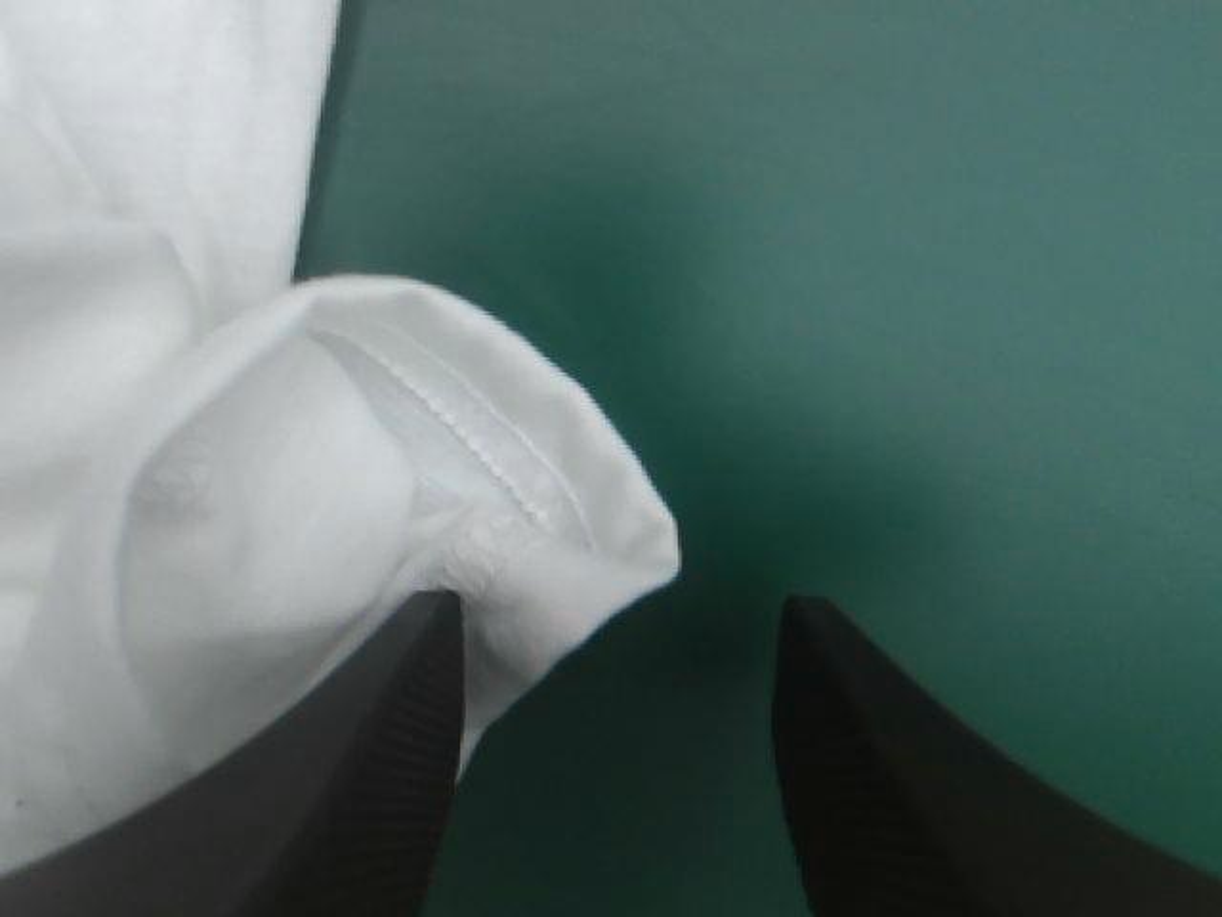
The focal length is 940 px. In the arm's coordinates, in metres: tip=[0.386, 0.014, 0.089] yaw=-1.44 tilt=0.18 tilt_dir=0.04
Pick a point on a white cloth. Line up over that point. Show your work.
White cloth: at (249, 459)
Where the gripper would land: (617, 624)
Offset right in the image ≈ -0.047 m
Offset up in the image ≈ 0.026 m
Image right, in the arm's axes = (cos(yaw), sin(yaw)) = (cos(-1.44), sin(-1.44)) = (0.130, -0.991)
Image up, in the arm's axes = (-sin(yaw), cos(yaw)) = (0.991, 0.130)
Move = offset right × image right + offset up × image up = -0.047 × (0.130, -0.991) + 0.026 × (0.991, 0.130) = (0.020, 0.050) m
Goal = tip + move = (0.386, 0.014) + (0.020, 0.050) = (0.406, 0.064) m
Distance to move = √(0.020² + 0.050²) = 0.054 m
Lined up before the move (within 0.02 m)? 0.054 ≥ 0.02, so no
